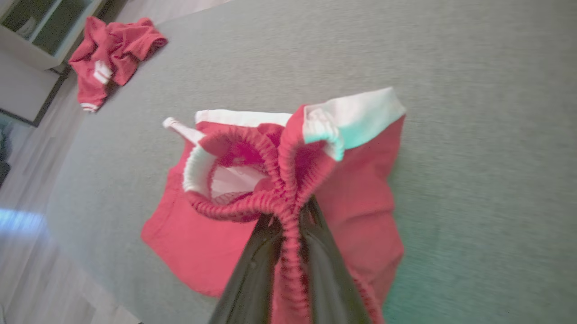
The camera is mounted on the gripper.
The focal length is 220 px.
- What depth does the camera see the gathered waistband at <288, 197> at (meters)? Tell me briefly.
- Close to 0.089 metres.
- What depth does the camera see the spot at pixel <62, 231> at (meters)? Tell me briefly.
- Close to 0.360 metres.
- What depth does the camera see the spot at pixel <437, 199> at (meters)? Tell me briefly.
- Close to 0.145 metres.
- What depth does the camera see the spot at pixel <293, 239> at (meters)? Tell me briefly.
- Close to 0.081 metres.
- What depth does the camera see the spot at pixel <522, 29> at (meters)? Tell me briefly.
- Close to 0.156 metres.
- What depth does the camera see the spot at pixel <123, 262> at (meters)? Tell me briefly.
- Close to 0.268 metres.
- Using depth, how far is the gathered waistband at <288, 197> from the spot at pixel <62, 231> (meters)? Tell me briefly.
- Around 0.476 metres.
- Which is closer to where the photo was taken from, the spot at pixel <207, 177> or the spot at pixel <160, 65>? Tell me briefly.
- Should be the spot at pixel <207, 177>.
